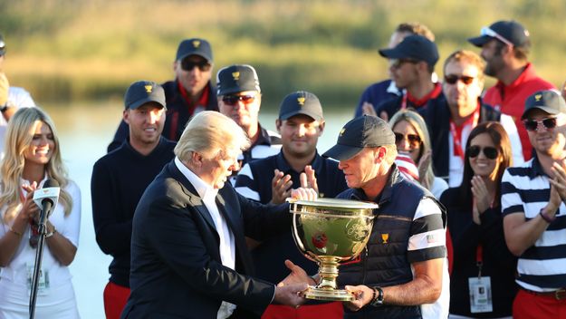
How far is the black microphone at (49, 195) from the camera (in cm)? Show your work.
Opposite edges: (55, 185), (39, 209)
Real size across the line of sight ~ 12.3 cm
Apparent size = sqrt((55 - 39)**2 + (209 - 185)**2) = 29 px
Focal length ~ 2440 px
Distance from the camera = focal length * real size / apparent size = 2440 * 12.3 / 29 = 1034.9 cm
